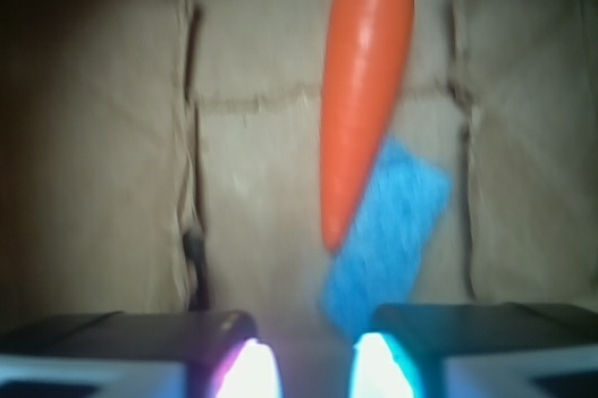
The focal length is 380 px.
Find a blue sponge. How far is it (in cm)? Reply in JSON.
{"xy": [376, 268], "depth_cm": 12.7}
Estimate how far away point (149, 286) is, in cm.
14.9
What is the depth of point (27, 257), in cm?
15.2
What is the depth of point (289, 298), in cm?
14.6
